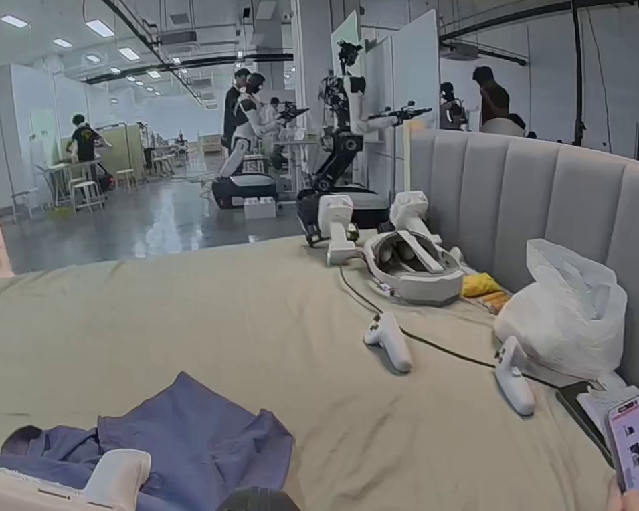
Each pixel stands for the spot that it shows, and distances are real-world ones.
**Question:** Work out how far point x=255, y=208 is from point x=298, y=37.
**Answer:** 3.61 meters

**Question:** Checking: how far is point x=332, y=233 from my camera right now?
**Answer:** 1.05 meters

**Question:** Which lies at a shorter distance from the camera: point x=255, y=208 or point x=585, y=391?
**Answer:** point x=585, y=391

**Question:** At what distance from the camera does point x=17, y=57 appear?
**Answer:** 5.15 meters

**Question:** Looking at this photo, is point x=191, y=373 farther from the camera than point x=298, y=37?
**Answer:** no

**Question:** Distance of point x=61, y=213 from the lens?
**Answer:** 5.08 meters

